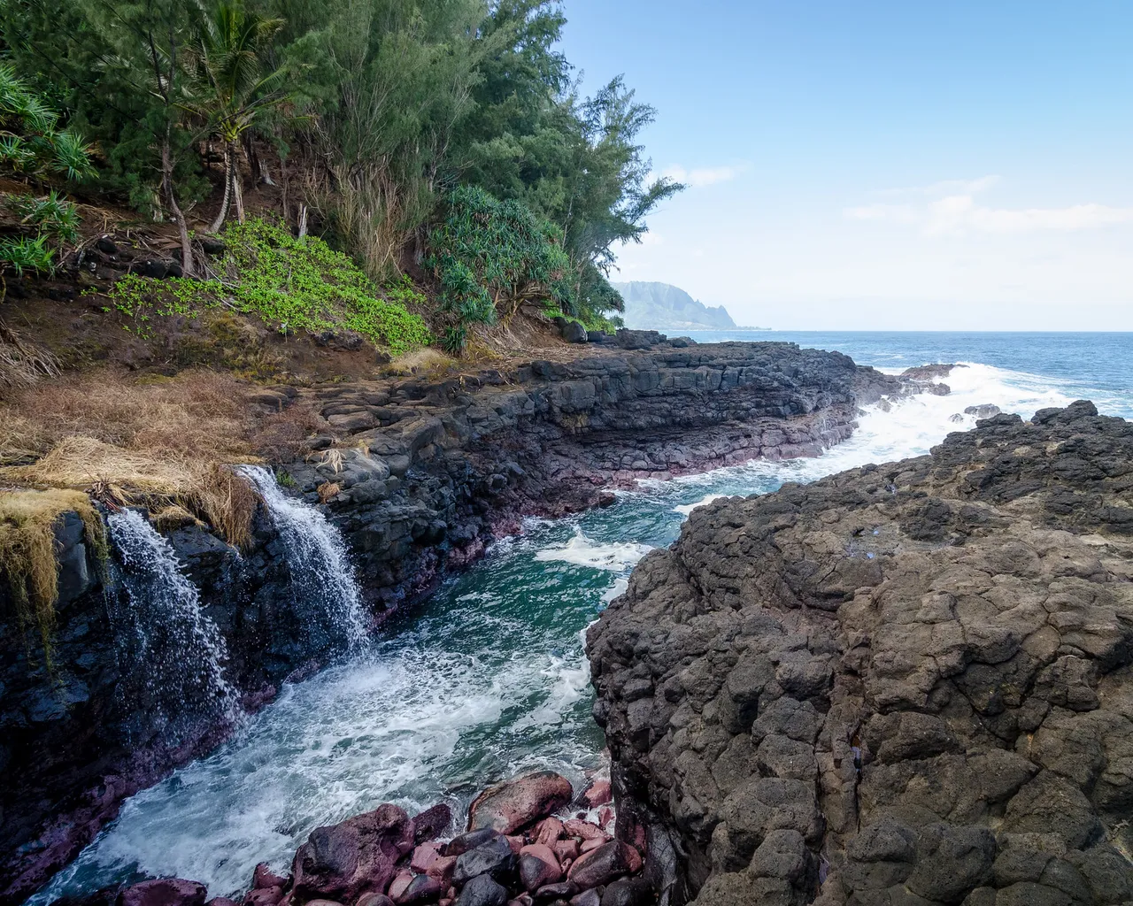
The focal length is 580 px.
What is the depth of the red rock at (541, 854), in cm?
540.2
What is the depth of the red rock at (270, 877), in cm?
549.2
